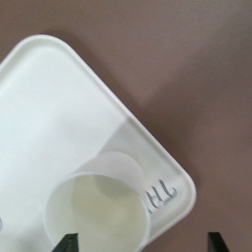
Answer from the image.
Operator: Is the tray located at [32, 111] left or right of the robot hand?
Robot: left
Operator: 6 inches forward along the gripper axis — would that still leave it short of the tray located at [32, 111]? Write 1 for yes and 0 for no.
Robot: 0
